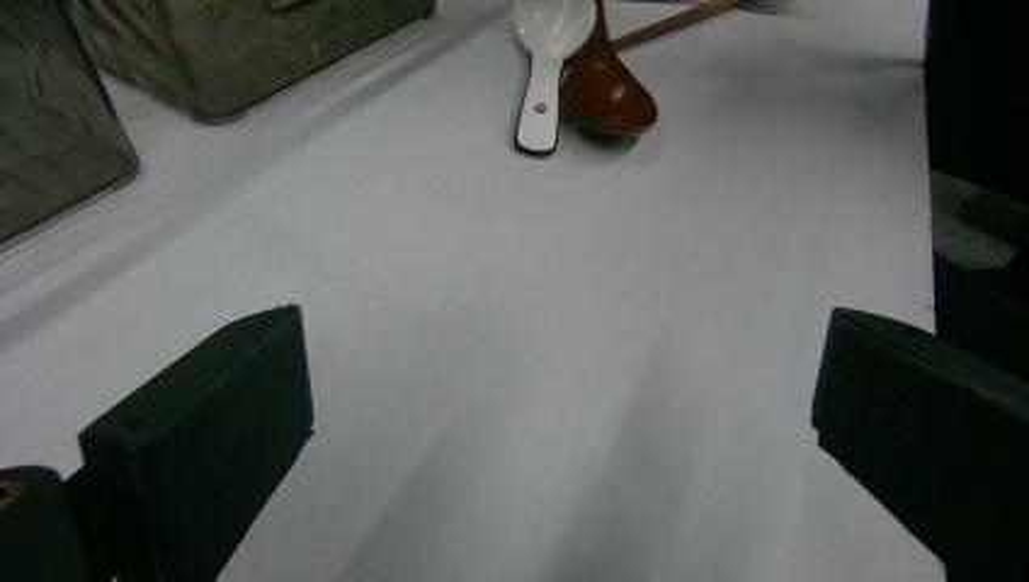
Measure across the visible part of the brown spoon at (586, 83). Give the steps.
True size ≈ 2.9 cm
Edges: (563, 96), (623, 64)
Size in the image = √((623 − 563)² + (96 − 64)²) = 68 px
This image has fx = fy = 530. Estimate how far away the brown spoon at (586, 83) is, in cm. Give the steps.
Depth = focal length × true size ÷ size in the image = 530 × 2.9 ÷ 68 = 22.6 cm
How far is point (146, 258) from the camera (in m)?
0.157
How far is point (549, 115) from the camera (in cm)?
21.7
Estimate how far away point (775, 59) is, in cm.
31.0
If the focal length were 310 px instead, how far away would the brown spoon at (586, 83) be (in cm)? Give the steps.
Depth = focal length × true size ÷ size in the image = 310 × 2.9 ÷ 68 = 13.2 cm
